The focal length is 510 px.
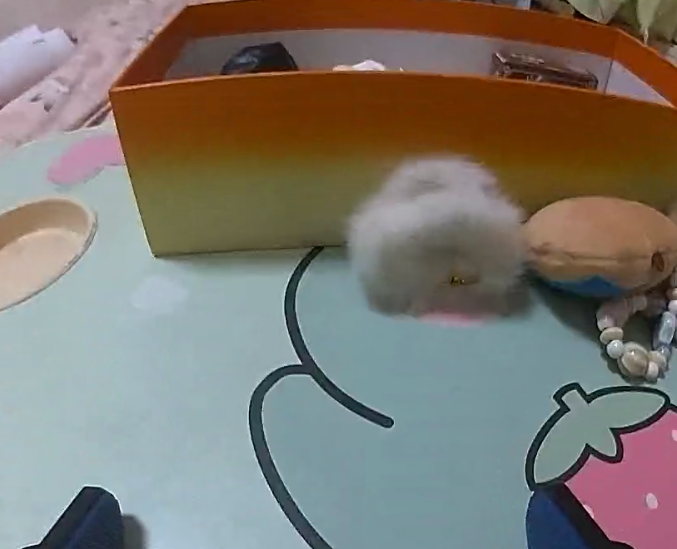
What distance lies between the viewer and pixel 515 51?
0.832 feet

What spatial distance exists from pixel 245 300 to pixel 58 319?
0.231ft

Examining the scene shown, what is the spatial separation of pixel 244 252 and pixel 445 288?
7.3 cm

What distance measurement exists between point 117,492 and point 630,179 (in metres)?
0.194

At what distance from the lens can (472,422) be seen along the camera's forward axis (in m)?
0.130

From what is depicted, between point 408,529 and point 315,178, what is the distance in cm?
11.0

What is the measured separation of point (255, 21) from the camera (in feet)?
0.799

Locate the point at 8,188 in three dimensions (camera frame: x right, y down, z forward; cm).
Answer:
(-18.7, -5.5, 24.7)

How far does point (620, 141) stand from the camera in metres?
0.153

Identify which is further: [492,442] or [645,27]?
[645,27]

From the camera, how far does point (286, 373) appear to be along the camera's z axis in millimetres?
144

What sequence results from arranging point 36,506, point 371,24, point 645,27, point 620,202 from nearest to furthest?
point 36,506 < point 620,202 < point 371,24 < point 645,27

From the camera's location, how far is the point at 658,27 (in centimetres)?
78.0

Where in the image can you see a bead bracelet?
(654,323)

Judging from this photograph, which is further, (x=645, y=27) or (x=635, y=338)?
(x=645, y=27)

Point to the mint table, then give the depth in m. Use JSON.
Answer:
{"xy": [175, 447], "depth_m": 0.126}

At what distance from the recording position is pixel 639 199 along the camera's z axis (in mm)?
168

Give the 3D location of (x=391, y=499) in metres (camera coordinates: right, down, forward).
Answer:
(0.013, 0.054, 0.115)

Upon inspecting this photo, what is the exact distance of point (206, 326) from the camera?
15.9 cm
